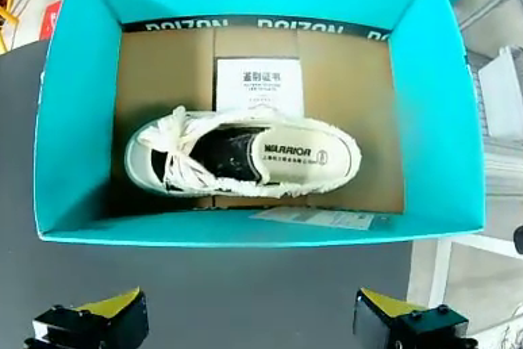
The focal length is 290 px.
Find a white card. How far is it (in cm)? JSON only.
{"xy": [246, 83], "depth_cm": 34.7}
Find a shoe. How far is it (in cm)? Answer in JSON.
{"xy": [256, 152], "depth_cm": 25.2}
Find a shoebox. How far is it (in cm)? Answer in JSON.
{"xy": [138, 43], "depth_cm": 33.9}
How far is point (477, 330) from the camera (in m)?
1.021
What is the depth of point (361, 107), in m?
0.343
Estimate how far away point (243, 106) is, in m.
0.348
